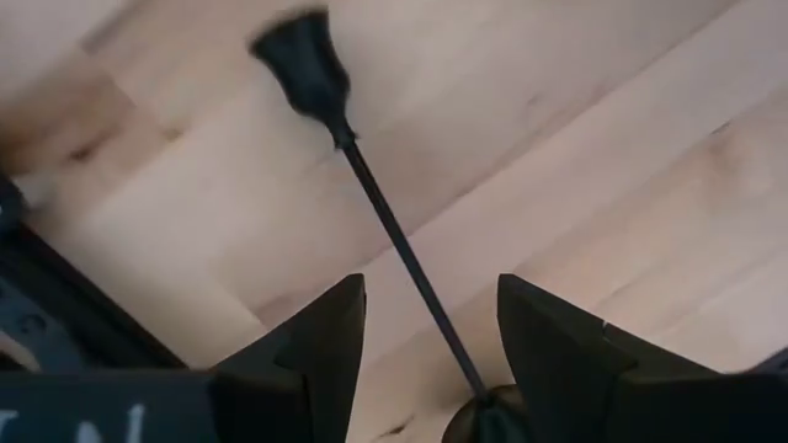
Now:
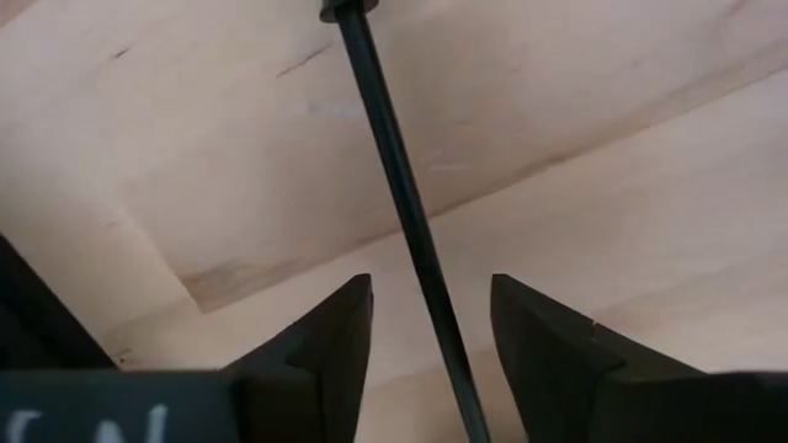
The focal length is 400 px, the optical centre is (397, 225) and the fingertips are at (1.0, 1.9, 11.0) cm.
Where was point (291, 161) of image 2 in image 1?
[319, 221]
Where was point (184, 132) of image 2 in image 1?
[251, 217]
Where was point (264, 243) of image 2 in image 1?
[307, 273]
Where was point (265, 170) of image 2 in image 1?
[304, 229]
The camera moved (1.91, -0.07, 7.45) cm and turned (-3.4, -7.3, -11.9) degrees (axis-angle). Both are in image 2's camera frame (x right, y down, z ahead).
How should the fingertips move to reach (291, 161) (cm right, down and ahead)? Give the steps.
Same point in image 1: (319, 221)
Lens distortion: small
With the camera's turn undone = (319, 221) rotated by (3.4, 7.3, 11.9) degrees = (375, 187)
Parallax in x = 375 - 291 = 84 px
Pixels from centre = 375 - 397 = -22 px
Depth = (focal length × move right - pixels from centre × move ahead) / parallax = (400 × 1.91 - (-22) × 7.45) / 84 = (764 - (-163.9)) / 84 = 927.9 / 84 = 11.0 cm
Right of the camera = (x - centre x) × depth / focal length = (291 - 397) × 11.0 / 400 = -2.9 cm
Down from the camera = (y - centre y) × depth / focal length = (161 - 225) × 11.0 / 400 = -1.8 cm
Offset = (right, down, depth) - fingertips = (-2.9, -1.8, 11.0) - (1.0, 1.9, 11.0) = (-3.9, -3.7, 0.0) cm
Would closing now pinch that exact spot? no
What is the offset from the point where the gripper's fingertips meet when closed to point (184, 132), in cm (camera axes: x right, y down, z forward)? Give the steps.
Same point in image 1: (251, 217)
Lens distortion: small
With the camera's turn undone = (251, 217) rotated by (3.4, 7.3, 11.9) degrees = (313, 170)
Parallax in x = 313 - 184 = 129 px
Pixels from centre = 313 - 397 = -84 px
Depth = (focal length × move right - pixels from centre × move ahead) / parallax = (400 × 1.91 - (-84) × 7.45) / 129 = (764 - (-625.8)) / 129 = 1389.8 / 129 = 10.8 cm
Right of the camera = (x - centre x) × depth / focal length = (184 - 397) × 10.8 / 400 = -5.8 cm
Down from the camera = (y - centre y) × depth / focal length = (132 - 225) × 10.8 / 400 = -2.5 cm
Offset = (right, down, depth) - fingertips = (-5.8, -2.5, 10.8) - (1.0, 1.9, 11.0) = (-6.8, -4.4, -0.2) cm
Would closing now pinch that exact spot? no
